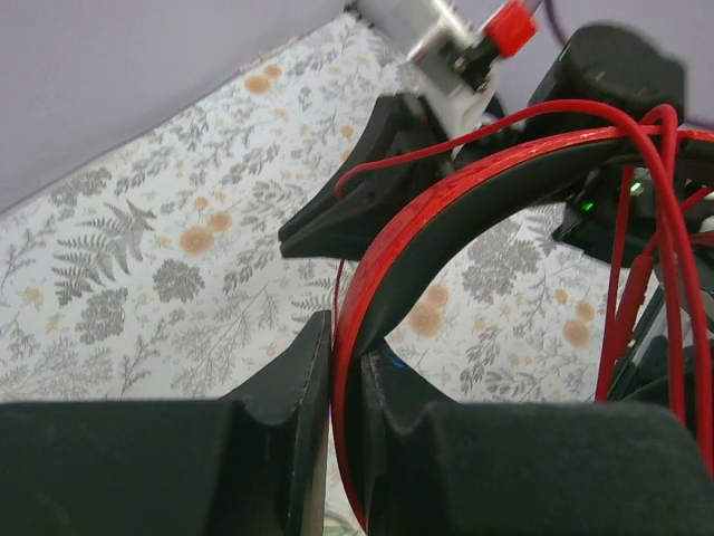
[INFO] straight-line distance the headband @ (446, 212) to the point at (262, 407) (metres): 0.064
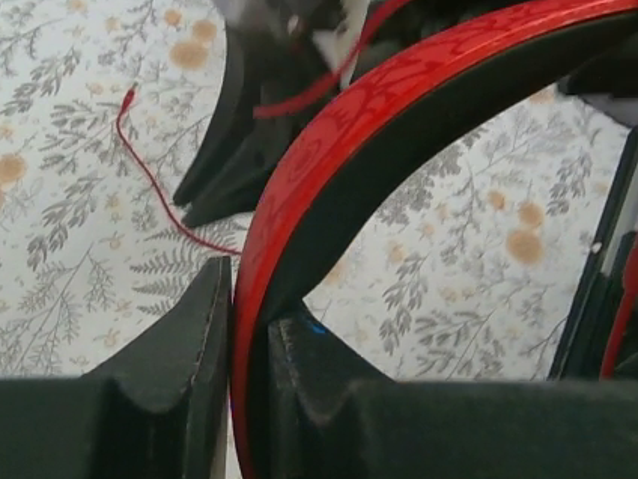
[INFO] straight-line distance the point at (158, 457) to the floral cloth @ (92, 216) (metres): 0.510
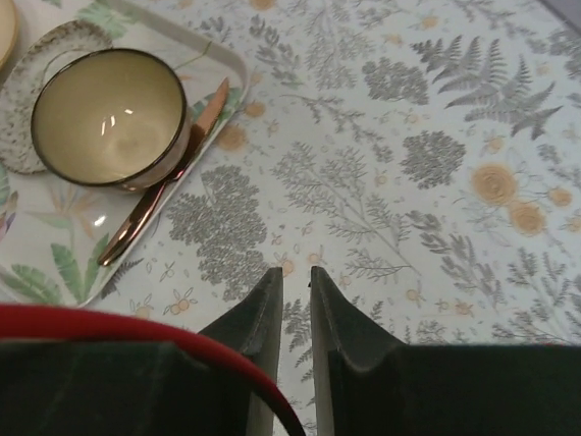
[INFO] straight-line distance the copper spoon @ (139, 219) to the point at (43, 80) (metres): 0.196
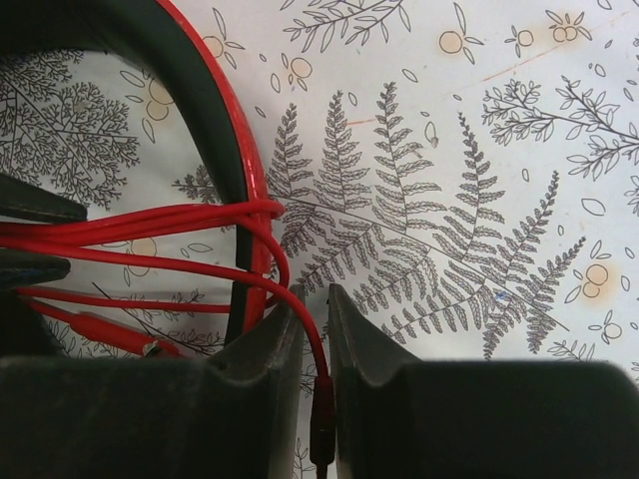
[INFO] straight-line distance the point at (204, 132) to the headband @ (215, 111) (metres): 0.007
